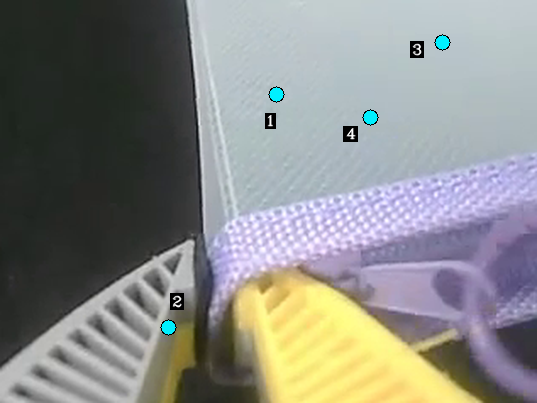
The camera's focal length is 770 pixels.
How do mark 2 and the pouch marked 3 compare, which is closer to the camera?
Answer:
mark 2
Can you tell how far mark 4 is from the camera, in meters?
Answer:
0.190
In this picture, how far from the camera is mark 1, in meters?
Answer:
0.197
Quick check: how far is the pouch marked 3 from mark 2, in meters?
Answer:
0.131
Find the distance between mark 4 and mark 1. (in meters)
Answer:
0.025
